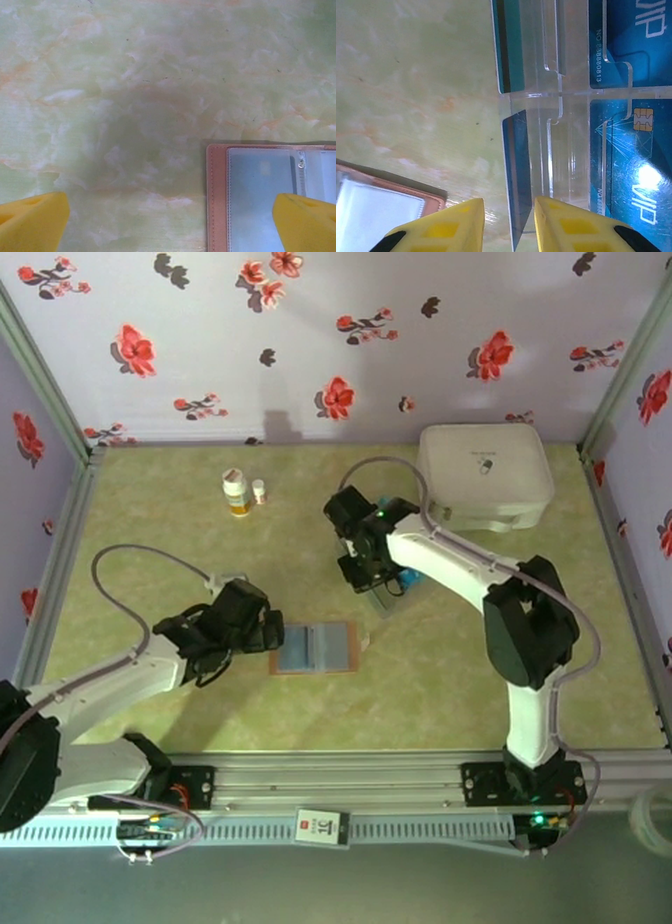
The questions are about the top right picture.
Along the gripper's pointing direction, the credit cards at (630, 158) lie ahead of the fingertips by 2 centimeters.
In its own frame, the gripper should go toward the credit cards at (630, 158) by 6 centimeters to the right and 1 centimeter up.
